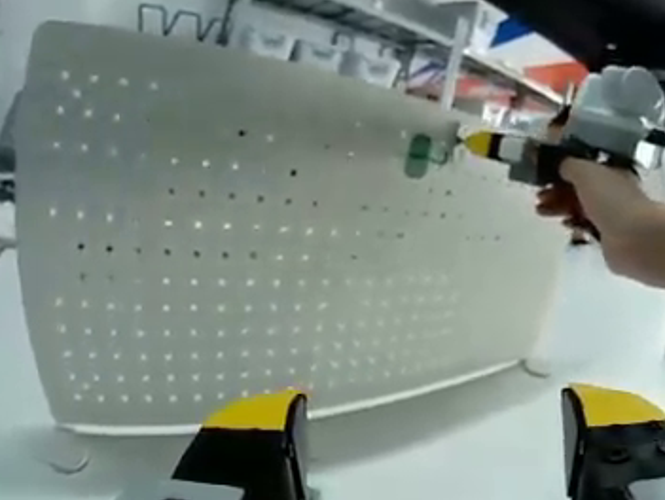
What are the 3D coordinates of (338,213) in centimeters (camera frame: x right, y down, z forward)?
(0.5, -3.4, 37.7)

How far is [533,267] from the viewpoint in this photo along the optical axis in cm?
55.4

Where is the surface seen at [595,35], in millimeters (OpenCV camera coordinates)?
(2617, -2212, 3036)

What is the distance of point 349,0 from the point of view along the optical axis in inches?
83.83

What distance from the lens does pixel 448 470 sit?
388mm

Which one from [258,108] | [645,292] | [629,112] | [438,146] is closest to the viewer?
[629,112]

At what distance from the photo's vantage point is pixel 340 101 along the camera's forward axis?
0.34 m

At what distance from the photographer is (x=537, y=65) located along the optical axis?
360.2cm

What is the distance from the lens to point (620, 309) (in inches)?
36.49

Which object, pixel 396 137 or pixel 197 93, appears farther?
pixel 396 137

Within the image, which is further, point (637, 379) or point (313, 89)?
point (637, 379)

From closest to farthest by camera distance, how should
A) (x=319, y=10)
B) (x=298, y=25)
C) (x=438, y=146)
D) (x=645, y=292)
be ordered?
1. (x=438, y=146)
2. (x=645, y=292)
3. (x=319, y=10)
4. (x=298, y=25)

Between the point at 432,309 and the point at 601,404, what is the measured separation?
0.40m

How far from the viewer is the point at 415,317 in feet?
1.55

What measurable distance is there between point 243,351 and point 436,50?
303.8 cm

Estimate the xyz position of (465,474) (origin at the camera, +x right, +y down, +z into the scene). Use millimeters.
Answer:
(130, 255, 382)

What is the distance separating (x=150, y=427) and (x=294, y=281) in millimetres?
229

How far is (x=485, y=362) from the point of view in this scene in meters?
0.58

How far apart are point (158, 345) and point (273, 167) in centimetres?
19.6

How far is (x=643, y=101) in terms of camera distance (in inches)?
8.59

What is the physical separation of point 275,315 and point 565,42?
15.097 ft

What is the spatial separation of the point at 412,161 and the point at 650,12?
3.78m

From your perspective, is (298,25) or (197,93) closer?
(197,93)
